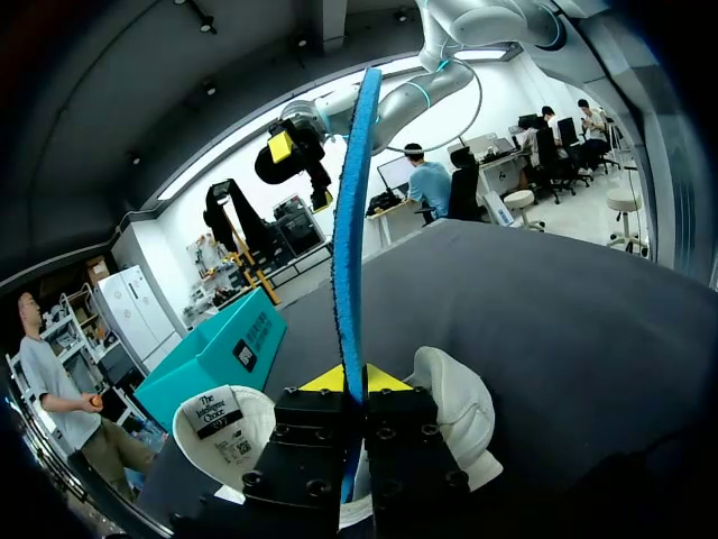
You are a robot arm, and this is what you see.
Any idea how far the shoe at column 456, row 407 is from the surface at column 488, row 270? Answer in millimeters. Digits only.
354
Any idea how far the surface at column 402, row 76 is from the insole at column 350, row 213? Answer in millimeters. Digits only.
3960
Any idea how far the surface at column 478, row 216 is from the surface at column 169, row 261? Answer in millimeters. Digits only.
4139
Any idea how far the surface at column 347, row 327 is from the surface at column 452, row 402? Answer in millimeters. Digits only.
77
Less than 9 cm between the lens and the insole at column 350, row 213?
yes
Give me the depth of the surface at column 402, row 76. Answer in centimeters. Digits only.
259.6
